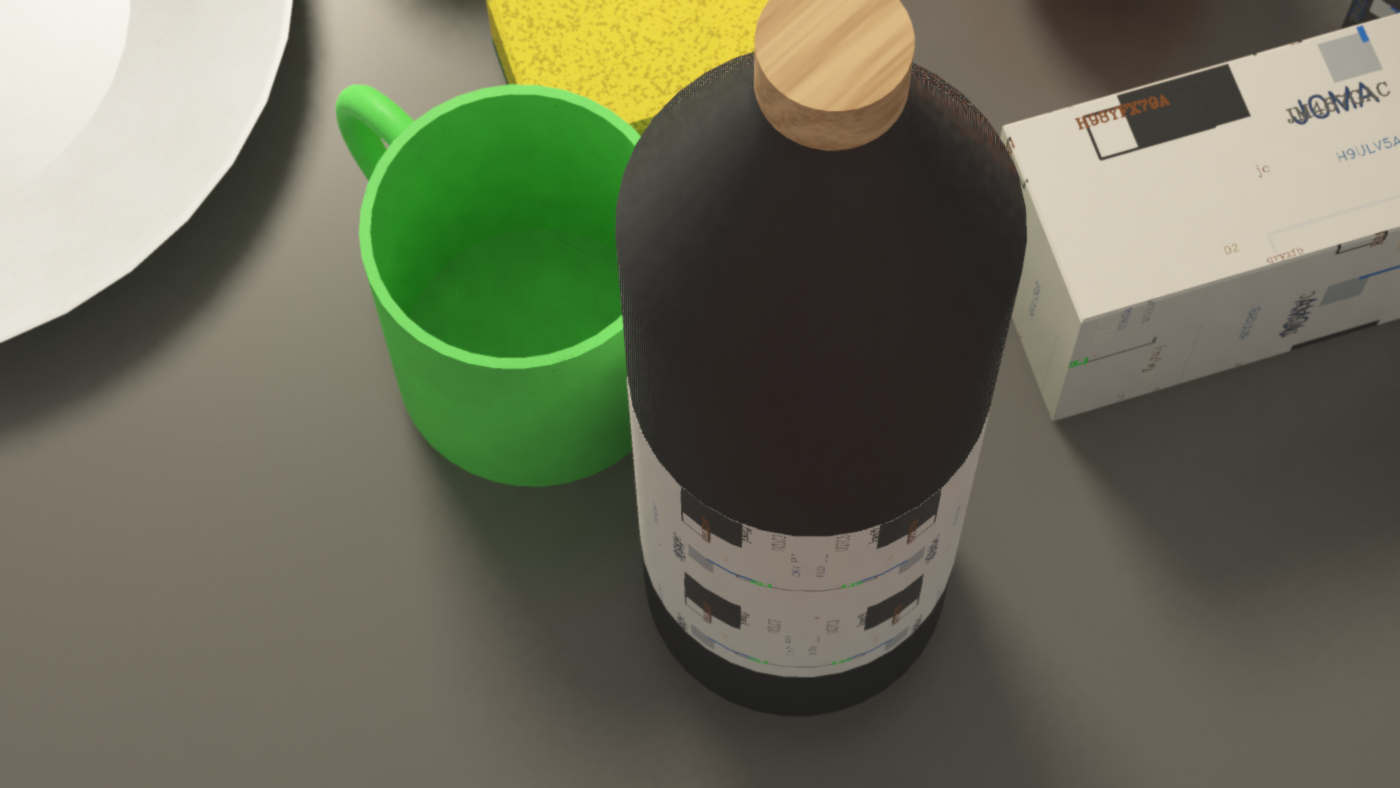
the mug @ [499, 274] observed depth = 33.2 inches
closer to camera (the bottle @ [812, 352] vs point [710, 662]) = the bottle @ [812, 352]
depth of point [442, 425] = 31.3 inches
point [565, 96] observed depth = 30.2 inches
